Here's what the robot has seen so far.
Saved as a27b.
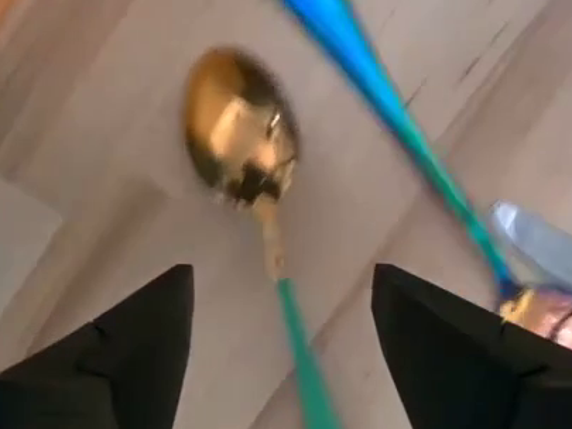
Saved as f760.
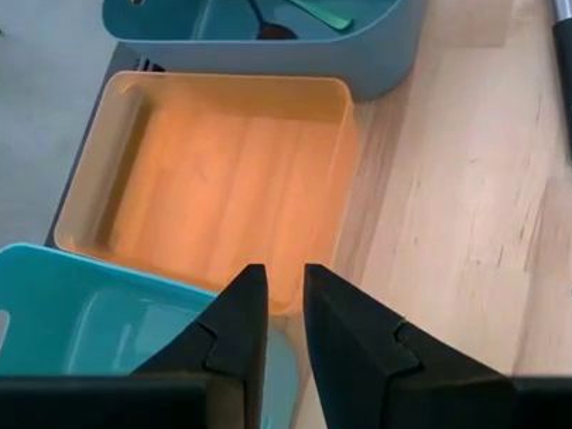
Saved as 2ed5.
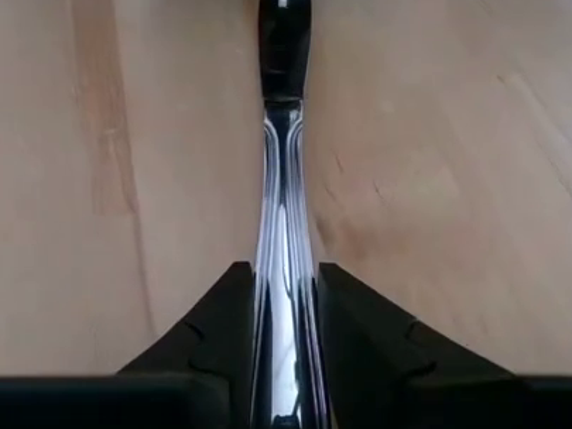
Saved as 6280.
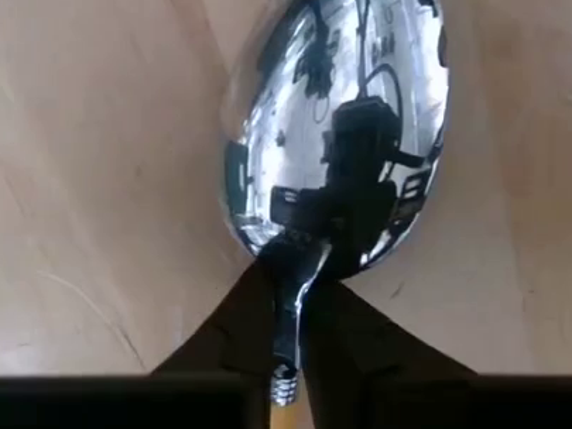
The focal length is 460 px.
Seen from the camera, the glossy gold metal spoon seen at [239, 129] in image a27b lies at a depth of 14.0 centimeters.
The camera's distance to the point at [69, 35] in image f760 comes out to 197.0 centimeters.
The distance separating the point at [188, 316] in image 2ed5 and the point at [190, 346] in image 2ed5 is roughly 1.1 centimeters.
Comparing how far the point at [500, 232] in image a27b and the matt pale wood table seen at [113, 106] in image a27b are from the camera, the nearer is the matt pale wood table seen at [113, 106] in image a27b.
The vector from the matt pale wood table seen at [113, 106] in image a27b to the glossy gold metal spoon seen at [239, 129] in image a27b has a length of 4.2 centimeters.
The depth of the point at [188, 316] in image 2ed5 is 7.6 centimeters.
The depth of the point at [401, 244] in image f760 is 37.2 centimeters.
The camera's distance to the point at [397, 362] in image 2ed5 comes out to 6.4 centimeters.
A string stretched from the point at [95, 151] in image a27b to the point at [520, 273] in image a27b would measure 15.1 centimeters.
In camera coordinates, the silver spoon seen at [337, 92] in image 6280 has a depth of 8.3 centimeters.
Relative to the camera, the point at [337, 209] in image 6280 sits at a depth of 9.0 centimeters.
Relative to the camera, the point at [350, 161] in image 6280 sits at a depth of 8.7 centimeters.
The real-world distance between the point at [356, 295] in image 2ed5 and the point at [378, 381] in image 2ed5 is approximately 2.3 centimeters.
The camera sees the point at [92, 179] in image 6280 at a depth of 10.2 centimeters.
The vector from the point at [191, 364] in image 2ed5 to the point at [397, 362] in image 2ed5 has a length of 2.8 centimeters.
